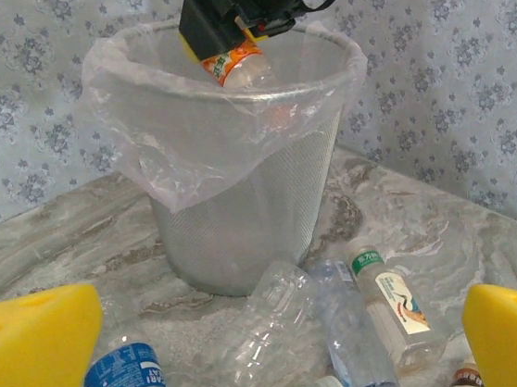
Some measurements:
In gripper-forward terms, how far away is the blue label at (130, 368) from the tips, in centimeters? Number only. 13.9
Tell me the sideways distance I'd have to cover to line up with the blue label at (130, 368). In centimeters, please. left 13.1
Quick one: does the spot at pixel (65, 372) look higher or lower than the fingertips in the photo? lower
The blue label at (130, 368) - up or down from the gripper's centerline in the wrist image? down
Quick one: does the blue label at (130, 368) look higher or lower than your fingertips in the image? lower
